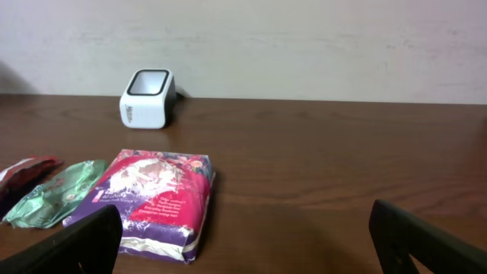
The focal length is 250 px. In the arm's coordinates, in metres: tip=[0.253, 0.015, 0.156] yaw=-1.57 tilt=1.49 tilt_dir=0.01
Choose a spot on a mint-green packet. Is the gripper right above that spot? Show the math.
Mint-green packet: at (56, 196)
Spot straight below the gripper: below the picture
Offset right in the picture: about -0.224 m
Offset up in the picture: about 0.150 m
Picture right, in the arm's axes = (cos(yaw), sin(yaw)) = (cos(-1.57), sin(-1.57)) = (0.001, -1.000)
Picture up, in the arm's axes = (-sin(yaw), cos(yaw)) = (1.000, 0.001)
Move = offset right * picture right + offset up * picture up = -0.224 * (0.001, -1.000) + 0.150 * (1.000, 0.001) = (0.150, 0.224) m
New position = tip + move = (0.253, 0.015) + (0.150, 0.224) = (0.403, 0.239) m
Length of the move = sqrt(0.150^2 + 0.224^2) = 0.270 m
Lined up (within 0.02 m)? 0.270 >= 0.02, so no
